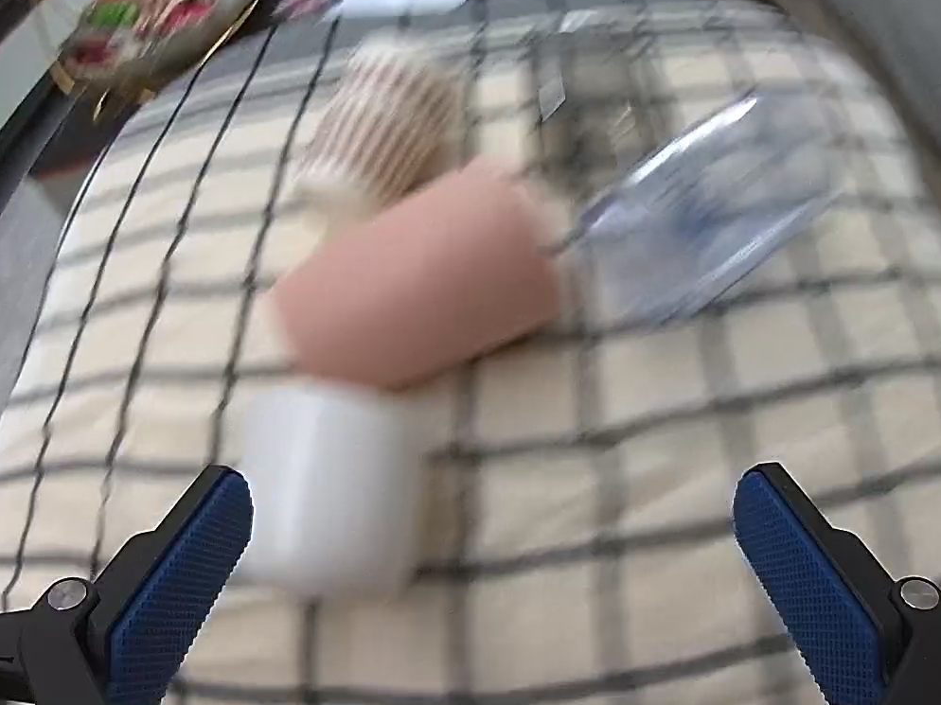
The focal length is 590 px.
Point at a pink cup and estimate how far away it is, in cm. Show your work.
Pixel: (449, 273)
Edge pixels: (288, 343), (543, 228)
Size in pixels = sqrt((543 - 288)^2 + (343 - 228)^2) = 280 px
Actual size ≈ 10.6 cm
Distance from the camera = focal length * actual size / size in pixels = 590 * 10.6 / 280 = 22.3 cm
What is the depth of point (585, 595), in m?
0.20
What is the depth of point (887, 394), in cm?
22.5
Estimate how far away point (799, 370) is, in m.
0.24
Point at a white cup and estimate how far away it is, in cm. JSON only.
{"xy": [333, 453], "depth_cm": 17.8}
